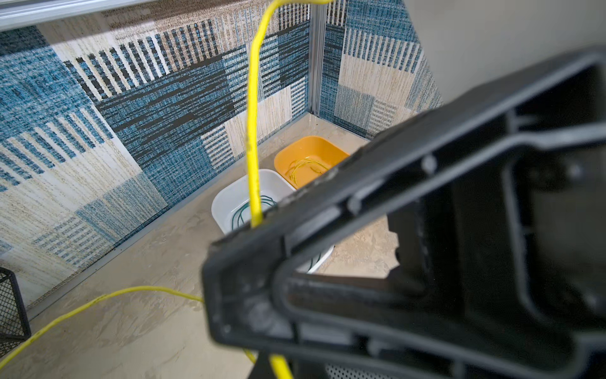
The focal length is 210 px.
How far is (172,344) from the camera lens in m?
0.348

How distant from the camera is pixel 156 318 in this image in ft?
1.221

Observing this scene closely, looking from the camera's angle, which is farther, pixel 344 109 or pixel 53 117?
pixel 344 109

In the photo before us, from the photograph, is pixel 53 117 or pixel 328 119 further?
pixel 328 119

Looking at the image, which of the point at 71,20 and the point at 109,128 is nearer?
the point at 71,20

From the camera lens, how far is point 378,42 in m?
0.544

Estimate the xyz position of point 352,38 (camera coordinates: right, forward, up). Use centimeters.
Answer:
(16.9, 58.1, 37.1)

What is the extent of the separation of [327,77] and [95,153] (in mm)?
639

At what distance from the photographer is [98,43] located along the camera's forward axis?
0.319m

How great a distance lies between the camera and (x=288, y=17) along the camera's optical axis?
552mm

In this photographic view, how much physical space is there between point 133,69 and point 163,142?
0.139 m

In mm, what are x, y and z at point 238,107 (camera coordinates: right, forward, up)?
(-139, 568, 188)

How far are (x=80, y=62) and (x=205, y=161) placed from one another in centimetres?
29.0

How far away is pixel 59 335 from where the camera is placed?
0.360m

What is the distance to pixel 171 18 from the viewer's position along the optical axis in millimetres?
371

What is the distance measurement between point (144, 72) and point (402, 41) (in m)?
0.560

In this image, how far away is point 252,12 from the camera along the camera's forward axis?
477 millimetres

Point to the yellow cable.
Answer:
[252, 131]
